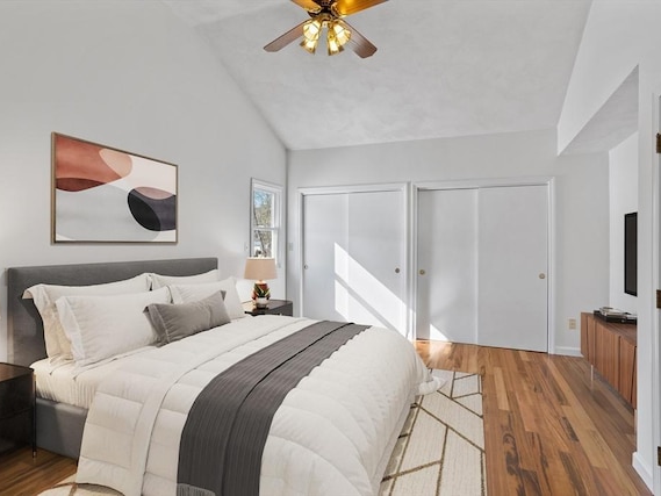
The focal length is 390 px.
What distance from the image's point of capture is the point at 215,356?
2186 millimetres

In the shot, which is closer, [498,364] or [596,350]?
[596,350]

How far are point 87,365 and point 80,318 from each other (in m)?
0.27

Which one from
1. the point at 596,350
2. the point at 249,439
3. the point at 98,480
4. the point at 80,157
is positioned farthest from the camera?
the point at 596,350

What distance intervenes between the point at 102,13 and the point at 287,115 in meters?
2.27

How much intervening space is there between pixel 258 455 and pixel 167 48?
134 inches

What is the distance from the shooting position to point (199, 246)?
12.6ft

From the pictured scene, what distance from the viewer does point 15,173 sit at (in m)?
2.38

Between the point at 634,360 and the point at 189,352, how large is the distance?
2819 mm

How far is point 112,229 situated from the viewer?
9.78 feet

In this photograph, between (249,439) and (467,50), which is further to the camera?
(467,50)

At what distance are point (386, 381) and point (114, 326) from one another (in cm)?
164

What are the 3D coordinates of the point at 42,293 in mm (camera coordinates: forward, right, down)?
(2304, -1707, 269)

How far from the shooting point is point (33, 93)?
245 centimetres

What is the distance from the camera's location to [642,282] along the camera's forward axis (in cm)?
210

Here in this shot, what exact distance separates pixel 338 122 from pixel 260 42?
1321mm

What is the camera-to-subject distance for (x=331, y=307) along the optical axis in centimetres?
540

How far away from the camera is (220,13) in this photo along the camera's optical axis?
358cm

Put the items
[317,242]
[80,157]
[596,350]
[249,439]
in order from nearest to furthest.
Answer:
[249,439] < [80,157] < [596,350] < [317,242]

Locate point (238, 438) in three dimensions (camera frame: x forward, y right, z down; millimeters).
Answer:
(1602, -378, 785)

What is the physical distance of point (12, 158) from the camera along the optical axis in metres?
2.36

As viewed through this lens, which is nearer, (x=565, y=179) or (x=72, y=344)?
(x=72, y=344)

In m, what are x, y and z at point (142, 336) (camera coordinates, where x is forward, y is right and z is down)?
(2.47, -1.20, 0.56)
